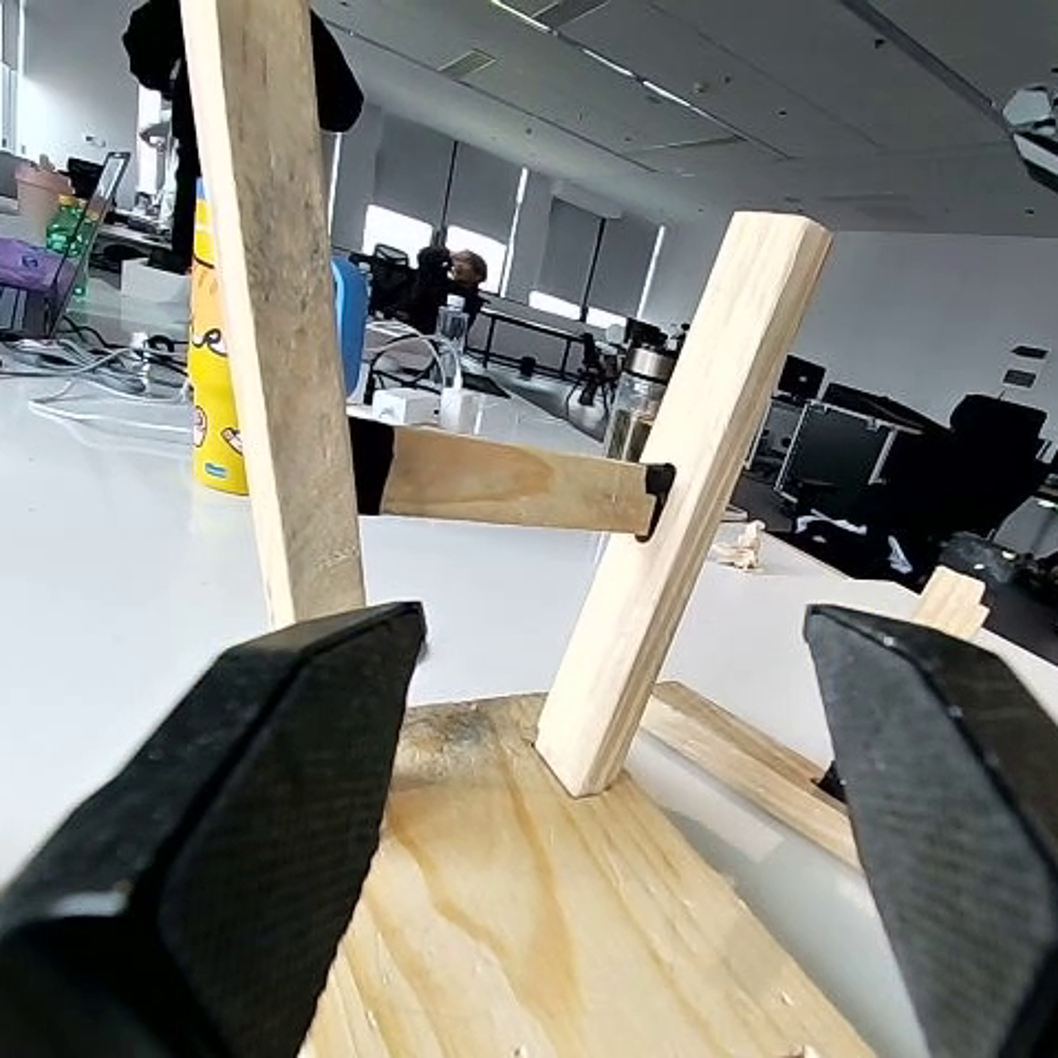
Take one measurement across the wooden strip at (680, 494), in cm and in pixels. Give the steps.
True size ≈ 21.0 cm
Opposite edges: (567, 788), (788, 217)
Apparent size = √((788 − 567)² + (788 − 217)²) = 612 px
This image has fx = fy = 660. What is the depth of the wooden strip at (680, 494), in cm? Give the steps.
Depth = focal length × true size ÷ apparent size = 660 × 21.0 ÷ 612 = 22.6 cm
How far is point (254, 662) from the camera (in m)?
0.068
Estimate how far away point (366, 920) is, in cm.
17.7
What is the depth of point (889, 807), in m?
0.073
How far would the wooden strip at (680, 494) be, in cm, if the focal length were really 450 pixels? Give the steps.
Depth = focal length × true size ÷ apparent size = 450 × 21.0 ÷ 612 = 15.4 cm
